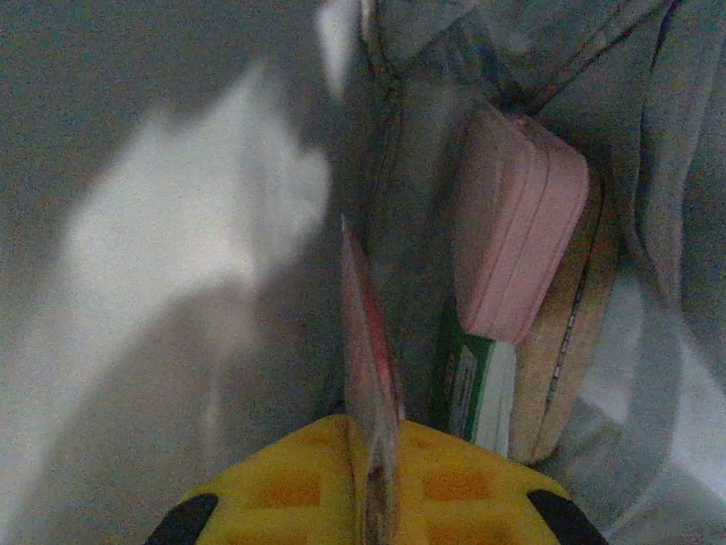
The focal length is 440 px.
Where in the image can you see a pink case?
[516, 233]

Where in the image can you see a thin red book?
[365,329]

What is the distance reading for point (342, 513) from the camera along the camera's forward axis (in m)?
0.059

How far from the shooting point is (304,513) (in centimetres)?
6.0

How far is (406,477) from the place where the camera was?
0.221 feet

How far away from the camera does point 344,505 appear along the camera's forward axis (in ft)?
0.201

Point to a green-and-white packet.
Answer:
(467,392)

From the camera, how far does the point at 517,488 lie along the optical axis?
0.208 feet

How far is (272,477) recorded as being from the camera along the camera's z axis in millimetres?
70

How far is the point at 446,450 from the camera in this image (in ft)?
0.247
